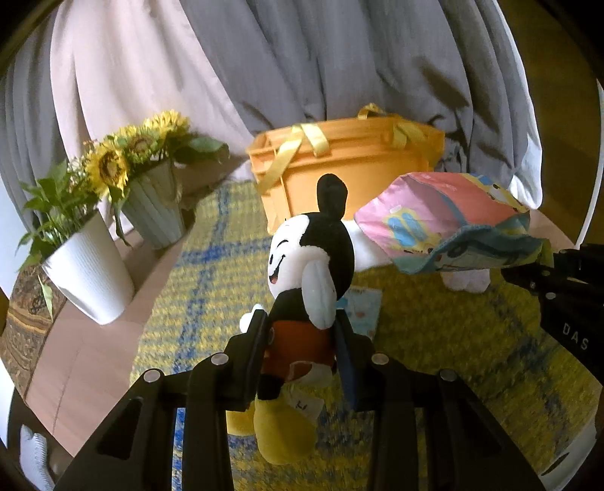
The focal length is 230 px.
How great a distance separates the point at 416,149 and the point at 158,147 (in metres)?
0.417

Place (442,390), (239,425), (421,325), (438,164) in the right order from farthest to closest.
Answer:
(438,164)
(421,325)
(239,425)
(442,390)

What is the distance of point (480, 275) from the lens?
19.0 cm

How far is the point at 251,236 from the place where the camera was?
0.375 metres

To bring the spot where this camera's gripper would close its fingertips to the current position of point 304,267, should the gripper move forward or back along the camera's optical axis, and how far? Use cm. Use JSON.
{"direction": "back", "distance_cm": 1.9}

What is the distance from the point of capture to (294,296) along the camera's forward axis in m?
0.108

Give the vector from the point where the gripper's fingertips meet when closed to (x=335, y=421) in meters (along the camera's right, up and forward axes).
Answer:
(0.028, -0.094, 0.016)

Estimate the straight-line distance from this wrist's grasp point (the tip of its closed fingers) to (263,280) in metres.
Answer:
0.165

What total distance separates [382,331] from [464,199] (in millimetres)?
141

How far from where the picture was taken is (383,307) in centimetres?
22.4

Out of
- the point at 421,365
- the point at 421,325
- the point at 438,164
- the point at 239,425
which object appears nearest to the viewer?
the point at 239,425

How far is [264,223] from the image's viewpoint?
400 millimetres

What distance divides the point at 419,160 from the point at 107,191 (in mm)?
480

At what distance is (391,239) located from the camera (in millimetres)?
158

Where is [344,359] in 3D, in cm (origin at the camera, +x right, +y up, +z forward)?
(1.7, -3.9, 8.0)

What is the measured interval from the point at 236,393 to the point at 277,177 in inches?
10.64

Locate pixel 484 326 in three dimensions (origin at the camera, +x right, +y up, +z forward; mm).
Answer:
(189, -72, 173)

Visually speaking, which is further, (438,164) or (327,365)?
(438,164)

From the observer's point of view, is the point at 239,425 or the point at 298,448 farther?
the point at 239,425

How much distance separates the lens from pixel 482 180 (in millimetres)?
113

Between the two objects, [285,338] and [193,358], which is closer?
[285,338]

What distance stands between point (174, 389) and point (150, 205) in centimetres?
40.5

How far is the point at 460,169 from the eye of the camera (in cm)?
42.3

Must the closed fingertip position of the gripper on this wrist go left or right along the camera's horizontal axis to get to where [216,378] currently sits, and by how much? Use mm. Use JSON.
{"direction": "left", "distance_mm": 26}

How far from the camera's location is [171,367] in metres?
0.202

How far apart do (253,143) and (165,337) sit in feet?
0.970

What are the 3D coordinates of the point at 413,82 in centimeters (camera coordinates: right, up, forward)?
(24.5, 37.0, 34.7)
